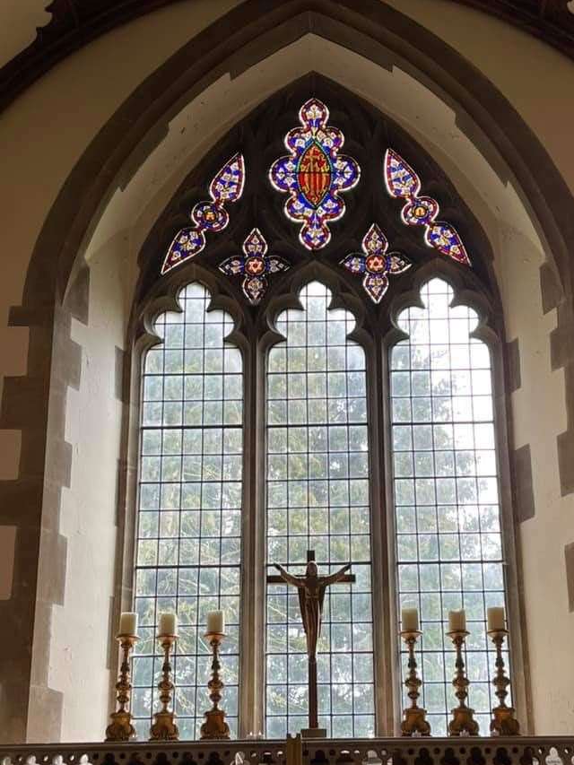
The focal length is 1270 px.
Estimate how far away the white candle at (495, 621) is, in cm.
868.0
